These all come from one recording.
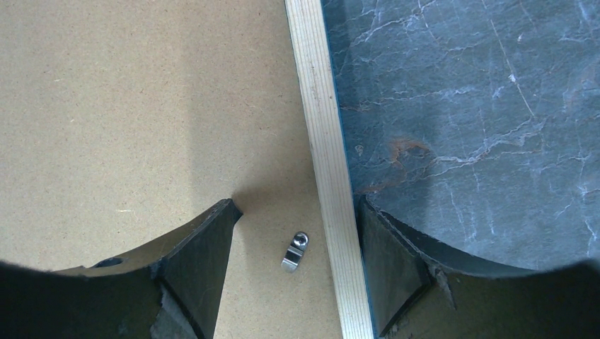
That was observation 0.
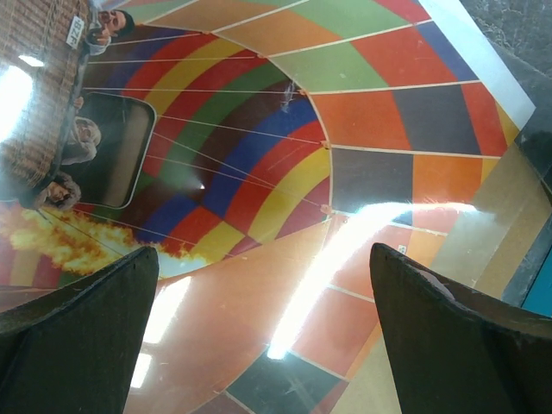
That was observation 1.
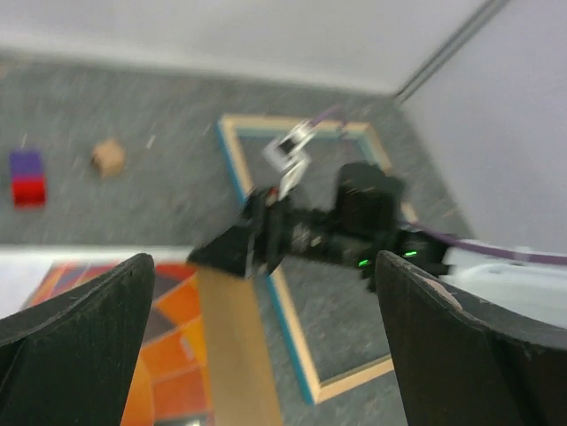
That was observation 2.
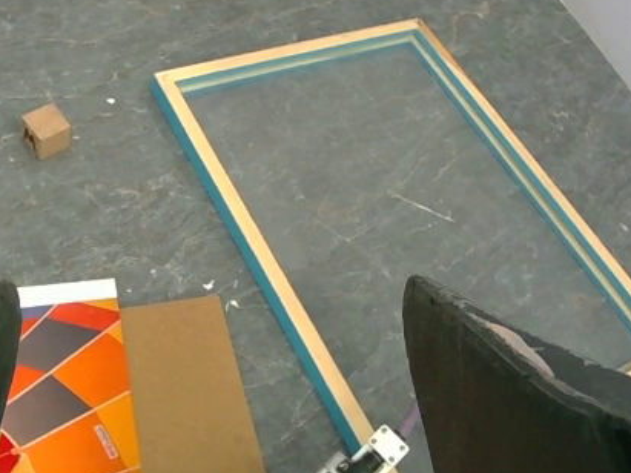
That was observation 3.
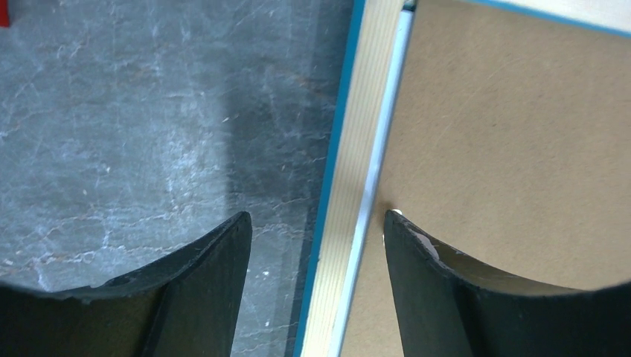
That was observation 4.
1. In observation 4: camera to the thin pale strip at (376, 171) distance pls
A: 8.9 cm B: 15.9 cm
B: 15.9 cm
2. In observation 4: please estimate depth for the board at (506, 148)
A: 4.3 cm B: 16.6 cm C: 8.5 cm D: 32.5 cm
B: 16.6 cm
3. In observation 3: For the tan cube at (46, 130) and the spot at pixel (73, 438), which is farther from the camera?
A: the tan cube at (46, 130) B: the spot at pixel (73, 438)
A: the tan cube at (46, 130)
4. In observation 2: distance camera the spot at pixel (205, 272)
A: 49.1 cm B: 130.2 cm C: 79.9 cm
A: 49.1 cm
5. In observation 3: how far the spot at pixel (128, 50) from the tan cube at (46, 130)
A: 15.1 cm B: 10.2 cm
A: 15.1 cm
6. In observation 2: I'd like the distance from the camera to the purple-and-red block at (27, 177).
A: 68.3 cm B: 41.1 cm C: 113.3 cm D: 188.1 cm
B: 41.1 cm
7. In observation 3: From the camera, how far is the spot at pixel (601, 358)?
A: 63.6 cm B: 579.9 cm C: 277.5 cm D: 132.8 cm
A: 63.6 cm
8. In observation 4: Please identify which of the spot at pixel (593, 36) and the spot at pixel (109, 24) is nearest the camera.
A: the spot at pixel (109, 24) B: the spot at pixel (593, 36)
A: the spot at pixel (109, 24)
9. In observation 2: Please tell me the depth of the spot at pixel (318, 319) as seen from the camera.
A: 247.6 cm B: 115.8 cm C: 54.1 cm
C: 54.1 cm
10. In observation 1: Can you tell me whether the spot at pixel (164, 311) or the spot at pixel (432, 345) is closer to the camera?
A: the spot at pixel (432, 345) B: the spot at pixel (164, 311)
A: the spot at pixel (432, 345)
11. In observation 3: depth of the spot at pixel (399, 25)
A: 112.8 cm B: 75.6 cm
B: 75.6 cm
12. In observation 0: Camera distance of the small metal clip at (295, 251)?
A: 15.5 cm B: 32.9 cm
A: 15.5 cm
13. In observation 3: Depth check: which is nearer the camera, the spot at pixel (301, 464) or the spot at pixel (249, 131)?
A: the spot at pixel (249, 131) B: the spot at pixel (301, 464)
B: the spot at pixel (301, 464)
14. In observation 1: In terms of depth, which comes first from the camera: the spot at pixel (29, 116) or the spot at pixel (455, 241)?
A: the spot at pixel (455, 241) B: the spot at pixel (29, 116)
B: the spot at pixel (29, 116)
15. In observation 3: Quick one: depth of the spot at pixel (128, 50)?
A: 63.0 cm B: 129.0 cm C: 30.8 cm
A: 63.0 cm
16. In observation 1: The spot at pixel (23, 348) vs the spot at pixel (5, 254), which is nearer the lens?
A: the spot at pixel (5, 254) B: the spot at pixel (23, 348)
B: the spot at pixel (23, 348)
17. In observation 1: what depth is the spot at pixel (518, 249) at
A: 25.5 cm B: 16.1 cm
A: 25.5 cm
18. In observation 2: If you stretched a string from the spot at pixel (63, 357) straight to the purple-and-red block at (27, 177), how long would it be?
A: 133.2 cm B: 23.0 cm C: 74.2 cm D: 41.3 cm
D: 41.3 cm
